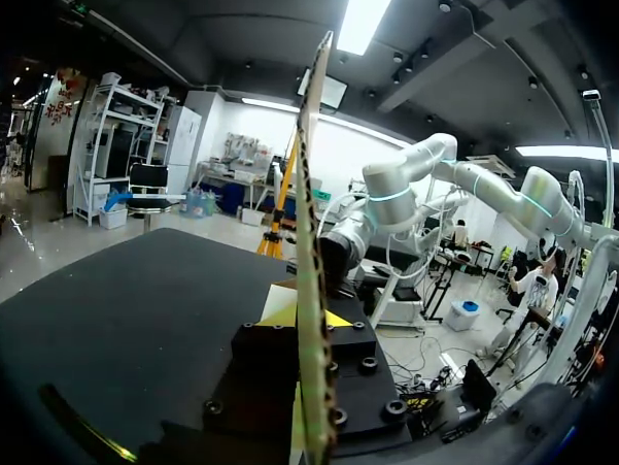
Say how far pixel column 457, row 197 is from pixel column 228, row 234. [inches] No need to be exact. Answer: Roughly 115 in
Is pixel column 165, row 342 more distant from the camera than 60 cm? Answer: No
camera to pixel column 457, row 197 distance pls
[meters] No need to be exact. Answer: Roughly 1.20 m
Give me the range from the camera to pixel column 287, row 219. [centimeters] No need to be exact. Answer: Roughly 452 cm
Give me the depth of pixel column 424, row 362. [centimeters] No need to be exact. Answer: Roughly 131 cm
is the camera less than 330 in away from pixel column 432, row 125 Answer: Yes
